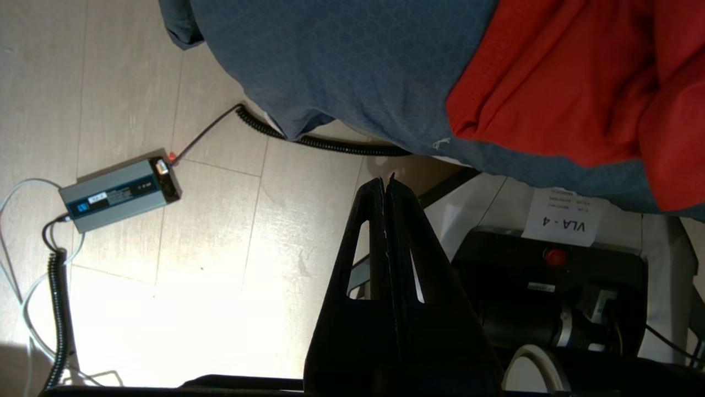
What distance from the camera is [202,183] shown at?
2.485 feet

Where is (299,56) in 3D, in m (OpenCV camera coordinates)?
(-0.029, -0.089, 0.215)

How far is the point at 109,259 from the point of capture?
0.82 m

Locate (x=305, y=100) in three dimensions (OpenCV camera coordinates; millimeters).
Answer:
(-29, -74, 251)

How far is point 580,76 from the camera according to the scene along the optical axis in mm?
164

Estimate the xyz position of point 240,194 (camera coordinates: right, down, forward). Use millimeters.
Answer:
(-227, -24, 763)

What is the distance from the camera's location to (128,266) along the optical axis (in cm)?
82.4

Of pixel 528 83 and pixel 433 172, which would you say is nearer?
pixel 528 83

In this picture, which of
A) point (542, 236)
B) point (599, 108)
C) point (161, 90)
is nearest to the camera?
point (599, 108)

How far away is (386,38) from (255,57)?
8.9 cm

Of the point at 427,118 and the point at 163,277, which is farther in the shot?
the point at 163,277

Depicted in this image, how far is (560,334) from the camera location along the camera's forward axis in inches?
22.19

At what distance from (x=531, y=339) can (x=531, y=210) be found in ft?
0.72

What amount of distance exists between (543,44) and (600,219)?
0.42m

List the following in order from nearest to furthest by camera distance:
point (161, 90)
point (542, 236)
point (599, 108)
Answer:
point (599, 108) < point (542, 236) < point (161, 90)

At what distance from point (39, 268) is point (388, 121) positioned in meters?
0.99

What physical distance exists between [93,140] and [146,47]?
0.772 ft

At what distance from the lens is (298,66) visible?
22.2 centimetres

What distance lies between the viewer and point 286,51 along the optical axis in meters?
0.21

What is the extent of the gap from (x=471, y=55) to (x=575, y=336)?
0.57 meters

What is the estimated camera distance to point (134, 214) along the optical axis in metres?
0.77

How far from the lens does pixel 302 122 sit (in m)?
0.33

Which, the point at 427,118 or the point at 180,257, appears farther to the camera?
the point at 180,257
